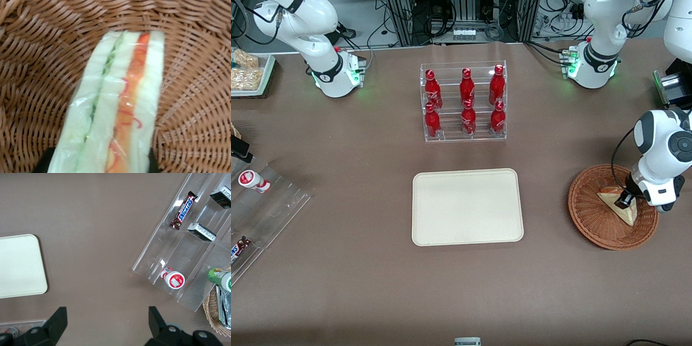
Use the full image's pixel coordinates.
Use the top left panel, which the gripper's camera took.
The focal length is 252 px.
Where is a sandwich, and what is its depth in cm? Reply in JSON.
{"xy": [115, 113], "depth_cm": 14.7}
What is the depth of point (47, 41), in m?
0.205
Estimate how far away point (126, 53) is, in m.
0.182
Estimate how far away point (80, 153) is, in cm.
13.3
